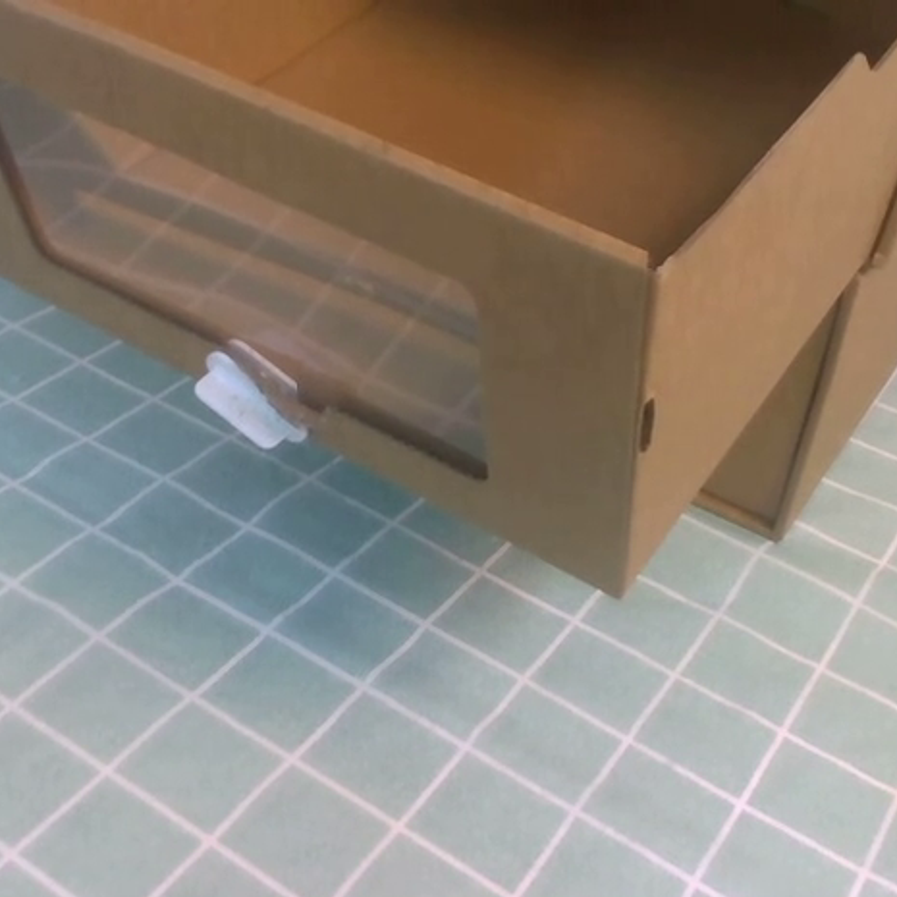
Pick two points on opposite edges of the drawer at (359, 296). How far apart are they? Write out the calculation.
Physical span: about 27.3 cm
Endpoints: (45, 296), (838, 296)
Apparent span = 838 - 45 = 793 px
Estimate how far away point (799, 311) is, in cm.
37.0
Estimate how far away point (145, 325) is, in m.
0.38
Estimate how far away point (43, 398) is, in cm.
56.2
